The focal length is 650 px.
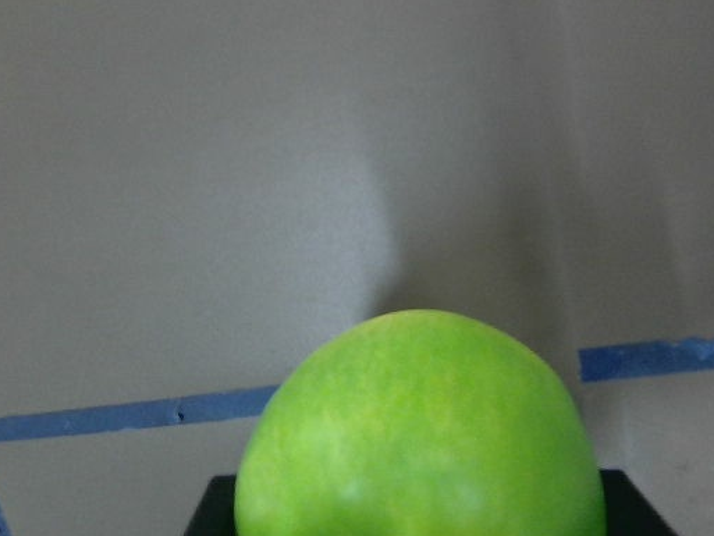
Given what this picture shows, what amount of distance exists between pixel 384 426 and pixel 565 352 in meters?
0.073

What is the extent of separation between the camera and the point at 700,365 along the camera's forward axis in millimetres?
168

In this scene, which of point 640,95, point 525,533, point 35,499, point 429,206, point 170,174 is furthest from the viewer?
point 35,499

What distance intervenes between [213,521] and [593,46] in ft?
0.447

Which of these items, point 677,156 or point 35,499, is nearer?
point 677,156

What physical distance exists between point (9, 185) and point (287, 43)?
11.0 cm

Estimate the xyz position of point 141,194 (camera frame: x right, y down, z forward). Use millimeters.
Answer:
(-67, -23, 202)

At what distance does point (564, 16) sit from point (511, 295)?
2.85 inches

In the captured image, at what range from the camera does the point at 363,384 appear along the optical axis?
0.431 feet

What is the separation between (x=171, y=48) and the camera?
185 mm

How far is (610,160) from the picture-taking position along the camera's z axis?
0.161m

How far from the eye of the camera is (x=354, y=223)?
0.606 feet

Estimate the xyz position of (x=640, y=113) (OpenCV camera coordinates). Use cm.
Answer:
(6.9, -3.7, 15.6)

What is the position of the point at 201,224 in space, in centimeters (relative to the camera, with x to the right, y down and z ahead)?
(-4.8, -1.3, 19.9)

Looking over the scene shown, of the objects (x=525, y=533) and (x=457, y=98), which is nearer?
(x=525, y=533)

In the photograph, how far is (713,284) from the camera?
6.37 inches

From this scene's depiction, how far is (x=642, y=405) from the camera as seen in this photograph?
176 millimetres

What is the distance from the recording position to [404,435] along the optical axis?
125mm

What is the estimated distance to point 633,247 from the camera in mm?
165

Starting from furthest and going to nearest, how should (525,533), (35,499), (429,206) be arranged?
(35,499)
(429,206)
(525,533)

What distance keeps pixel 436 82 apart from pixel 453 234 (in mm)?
41

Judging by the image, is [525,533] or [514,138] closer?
[525,533]

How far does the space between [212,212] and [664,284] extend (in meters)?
0.128
